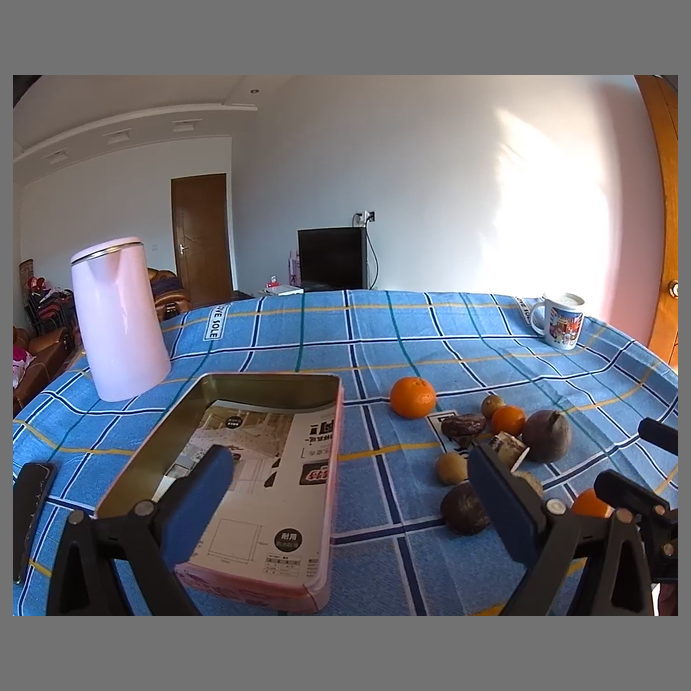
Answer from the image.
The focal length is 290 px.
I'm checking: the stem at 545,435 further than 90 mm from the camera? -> yes
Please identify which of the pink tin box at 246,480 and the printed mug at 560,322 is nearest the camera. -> pink tin box
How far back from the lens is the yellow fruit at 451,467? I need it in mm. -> 187
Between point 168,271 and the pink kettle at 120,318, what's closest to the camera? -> pink kettle at 120,318
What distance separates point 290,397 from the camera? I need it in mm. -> 280
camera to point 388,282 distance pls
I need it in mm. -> 1773
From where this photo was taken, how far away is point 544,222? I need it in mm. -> 925
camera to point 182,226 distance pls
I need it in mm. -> 3414
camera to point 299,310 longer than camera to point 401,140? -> no
